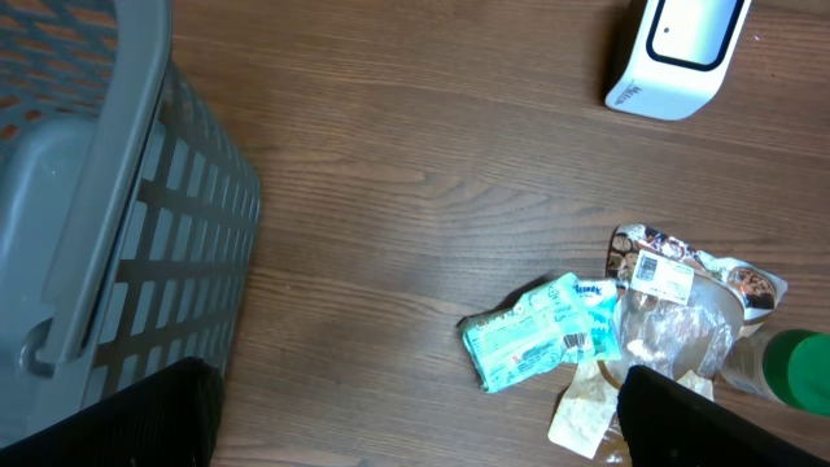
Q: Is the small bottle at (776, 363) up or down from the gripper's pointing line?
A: Down
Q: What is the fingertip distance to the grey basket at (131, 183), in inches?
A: 5.1 in
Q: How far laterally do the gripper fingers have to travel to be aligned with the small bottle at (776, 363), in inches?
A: Right by 11.9 in
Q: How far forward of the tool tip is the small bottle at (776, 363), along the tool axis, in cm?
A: 19.8 cm
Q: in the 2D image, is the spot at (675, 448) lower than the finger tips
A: Yes
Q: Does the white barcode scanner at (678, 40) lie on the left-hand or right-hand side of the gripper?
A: Right
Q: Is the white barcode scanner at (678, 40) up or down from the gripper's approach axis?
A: Up
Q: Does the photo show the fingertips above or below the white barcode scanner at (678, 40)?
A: Below
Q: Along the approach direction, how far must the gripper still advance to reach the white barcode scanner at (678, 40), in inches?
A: 13.6 in
